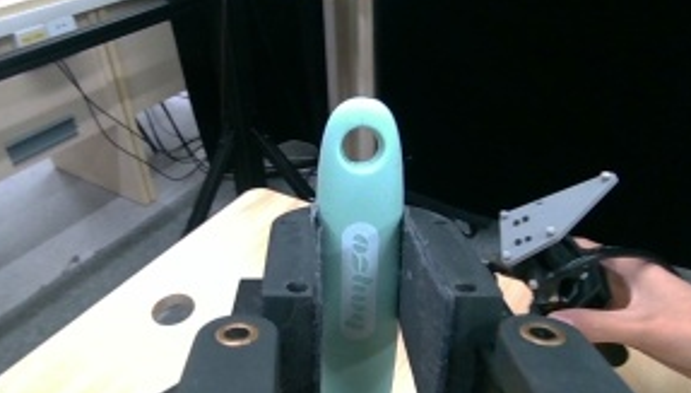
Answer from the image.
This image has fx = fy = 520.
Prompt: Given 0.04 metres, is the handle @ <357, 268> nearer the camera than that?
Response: no

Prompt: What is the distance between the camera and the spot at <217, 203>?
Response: 2.0 metres

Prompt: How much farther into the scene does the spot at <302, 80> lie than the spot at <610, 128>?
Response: 0.5 metres

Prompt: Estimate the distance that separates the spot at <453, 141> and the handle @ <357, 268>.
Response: 1.4 metres

